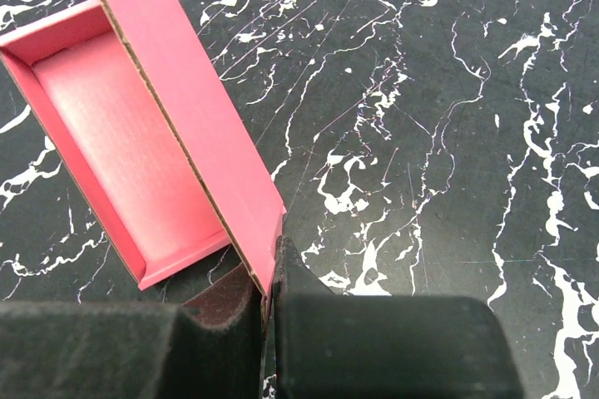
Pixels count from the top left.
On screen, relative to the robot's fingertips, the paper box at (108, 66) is higher.
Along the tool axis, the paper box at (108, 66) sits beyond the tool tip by 8 cm.
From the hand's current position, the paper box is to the left.
